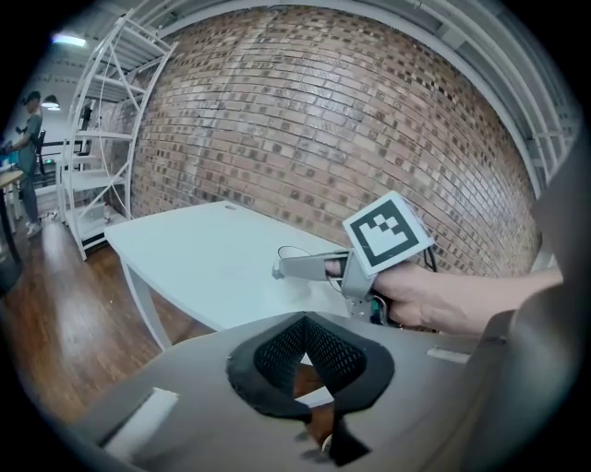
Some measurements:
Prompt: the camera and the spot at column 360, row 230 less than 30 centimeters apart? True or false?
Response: true

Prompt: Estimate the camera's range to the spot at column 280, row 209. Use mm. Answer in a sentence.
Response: Measured from the camera, the spot at column 280, row 209 is 720 millimeters away.

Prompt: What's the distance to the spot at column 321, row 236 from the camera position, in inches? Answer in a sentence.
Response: The camera sees the spot at column 321, row 236 at a depth of 29.1 inches.

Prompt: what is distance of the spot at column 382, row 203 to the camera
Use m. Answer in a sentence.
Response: The spot at column 382, row 203 is at a depth of 0.127 meters.

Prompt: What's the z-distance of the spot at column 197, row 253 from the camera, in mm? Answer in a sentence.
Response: The estimated depth of the spot at column 197, row 253 from the camera is 279 millimeters.

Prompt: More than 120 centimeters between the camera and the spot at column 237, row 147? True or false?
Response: false

